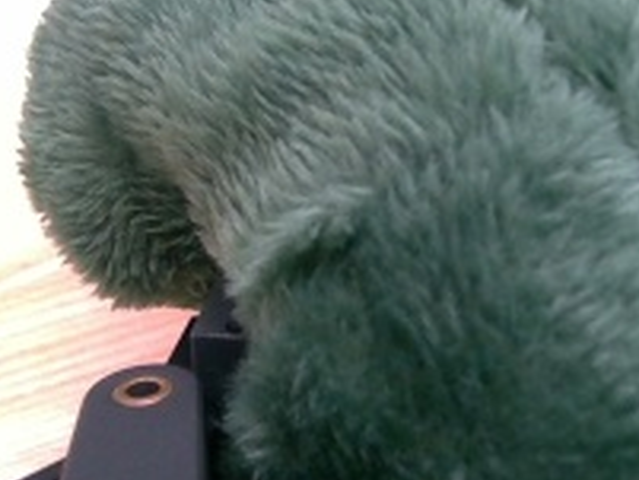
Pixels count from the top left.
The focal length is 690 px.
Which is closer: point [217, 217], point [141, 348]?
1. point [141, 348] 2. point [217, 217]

2

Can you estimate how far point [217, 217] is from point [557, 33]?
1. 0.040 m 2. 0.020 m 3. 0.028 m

1

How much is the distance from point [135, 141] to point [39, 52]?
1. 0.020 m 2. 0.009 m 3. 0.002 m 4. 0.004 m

1

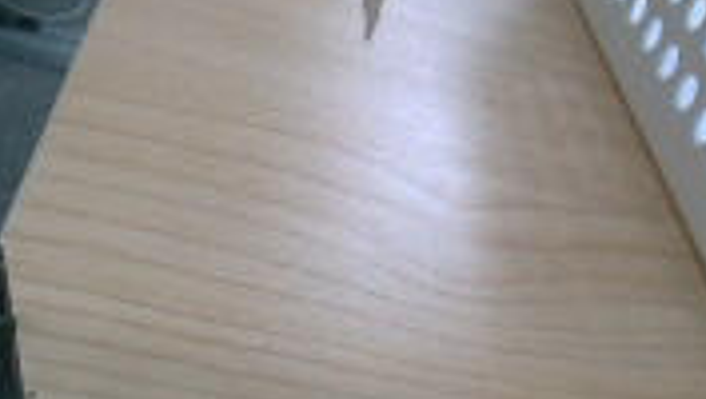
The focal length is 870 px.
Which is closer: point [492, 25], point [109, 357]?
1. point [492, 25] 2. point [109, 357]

2

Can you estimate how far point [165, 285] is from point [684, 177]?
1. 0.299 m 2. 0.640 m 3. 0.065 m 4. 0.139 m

4

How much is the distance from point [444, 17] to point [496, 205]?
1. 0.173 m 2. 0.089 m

2

